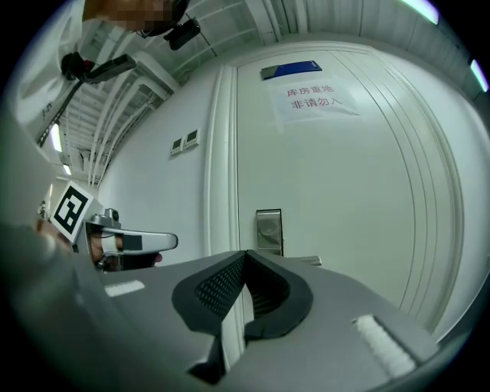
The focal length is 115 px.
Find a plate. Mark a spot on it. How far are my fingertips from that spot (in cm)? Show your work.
Where the fingertips would meet: pixel (239, 249), depth: about 10.7 cm
Plate: pixel (270, 228), depth: about 30.1 cm
Forward = object depth - fingertip depth = 30.1 - 10.7 = 19.4 cm
Right of the fingertips: about 7.1 cm
Down from the fingertips: about 3.8 cm
Distance = sqrt(forward^2 + right^2 + down^2) = sqrt(19.4^2 + 7.1^2 + 3.8^2) = 21.0 cm
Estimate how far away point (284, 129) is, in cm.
33.3
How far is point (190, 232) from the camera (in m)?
0.41
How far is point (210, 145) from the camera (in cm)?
40.0
